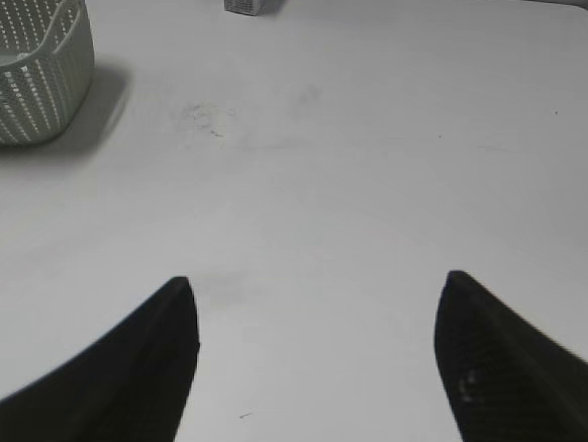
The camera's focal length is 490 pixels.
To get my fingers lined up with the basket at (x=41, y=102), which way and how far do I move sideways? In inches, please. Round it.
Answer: Probably 8 inches left.
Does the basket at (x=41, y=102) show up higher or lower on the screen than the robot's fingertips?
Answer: In the picture, the basket at (x=41, y=102) appears higher than the robot's fingertips.
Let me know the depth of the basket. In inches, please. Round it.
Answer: Close to 15 inches.
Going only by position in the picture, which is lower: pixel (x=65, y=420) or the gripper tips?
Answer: Pixel (x=65, y=420) is lower in the picture.
